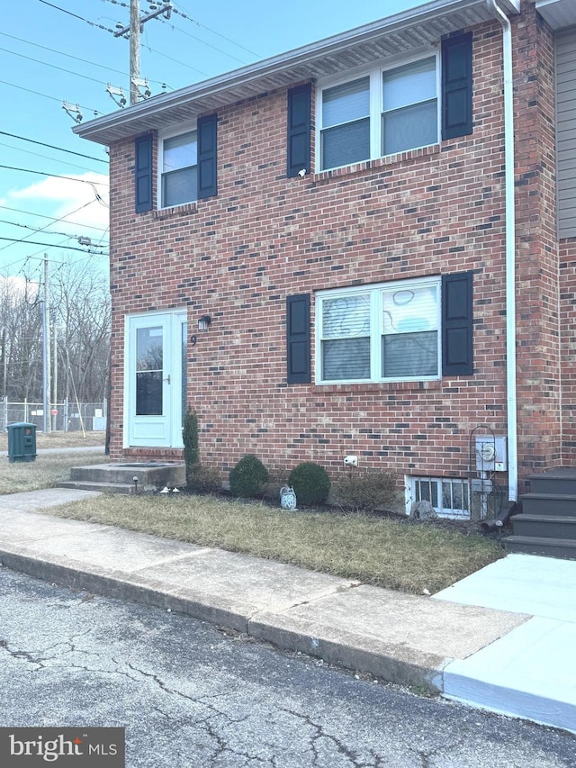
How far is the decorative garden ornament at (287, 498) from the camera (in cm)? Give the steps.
Endpoints: (288, 485), (288, 511)
Physical size ≈ 31.1 cm
Size in the image = 511 - 485 = 26 px
Focal length ≈ 720 px
Distance = focal length · physical size / size in the image = 720 · 31.1 / 26 = 861.2 cm
